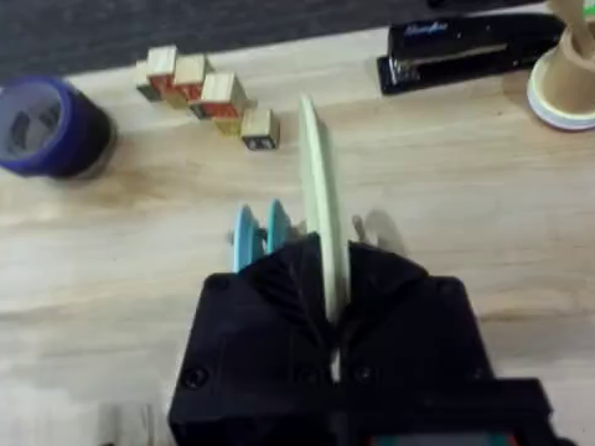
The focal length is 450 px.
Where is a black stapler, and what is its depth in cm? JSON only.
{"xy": [461, 50], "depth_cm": 42.0}
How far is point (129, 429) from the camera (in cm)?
39.1
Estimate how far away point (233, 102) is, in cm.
42.5
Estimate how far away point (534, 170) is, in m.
0.41
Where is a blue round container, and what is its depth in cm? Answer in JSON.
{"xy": [42, 126], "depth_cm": 50.6}
